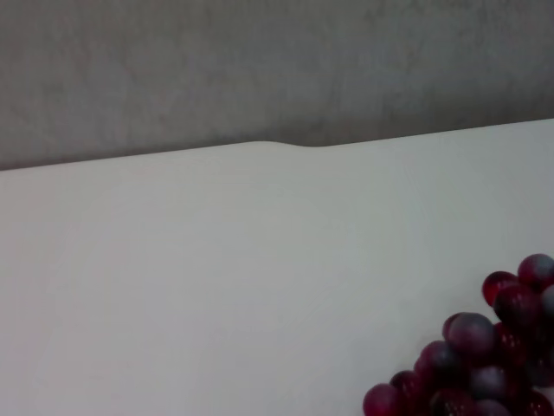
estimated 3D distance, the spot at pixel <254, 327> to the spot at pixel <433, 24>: 12 inches
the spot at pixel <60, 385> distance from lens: 11 inches
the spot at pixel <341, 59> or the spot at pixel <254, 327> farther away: The spot at pixel <341, 59>
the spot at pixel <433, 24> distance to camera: 18 inches
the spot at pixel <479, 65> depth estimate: 19 inches
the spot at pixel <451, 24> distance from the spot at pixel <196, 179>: 10 inches
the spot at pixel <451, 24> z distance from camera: 18 inches
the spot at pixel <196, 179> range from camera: 17 inches
